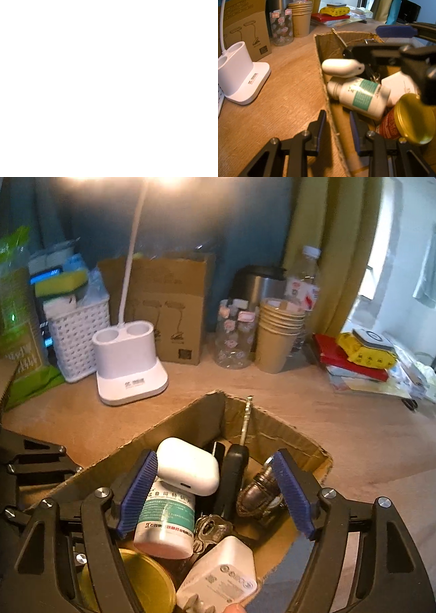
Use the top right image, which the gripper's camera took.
Input: What's the camera depth reading for the gold-lidded jar located at [414, 119]? Use a full sentence.
Output: From the lens, the gold-lidded jar located at [414, 119] is about 6.6 centimeters away.
Input: Range to the floral bottle located at [281, 26]? Use a full sentence.
Output: Seen from the camera, the floral bottle located at [281, 26] lies at a depth of 22.1 centimeters.
Input: Find the real distance, not the image one, between the floral bottle located at [281, 26] and the point at [367, 16]. Use a full sentence.
Output: The distance separating the floral bottle located at [281, 26] and the point at [367, 16] is roughly 56.8 centimeters.
Input: The white earbud case located at [341, 67] is how far from the camera? Use a full sentence.
Output: In this image, the depth of the white earbud case located at [341, 67] is roughly 11.4 centimeters.
Input: I want to know how far the point at [404, 163] is from the camera. Use a full sentence.
Output: The point at [404, 163] has a depth from the camera of 4.0 centimeters.
Input: From where this photo was taken, how far away is the green label located at [360, 94]? Use a full sentence.
Output: The camera sees the green label located at [360, 94] at a depth of 11.1 centimeters.
Input: Let me check the distance from the green label located at [360, 94] to the white earbud case located at [341, 67]. Use a full sentence.
Output: The white earbud case located at [341, 67] lies at a distance from the green label located at [360, 94] of about 3.6 centimeters.
Input: I need to know: is the point at [253, 38] over 10 centimeters from the camera? Answer yes or no.
Output: Yes.
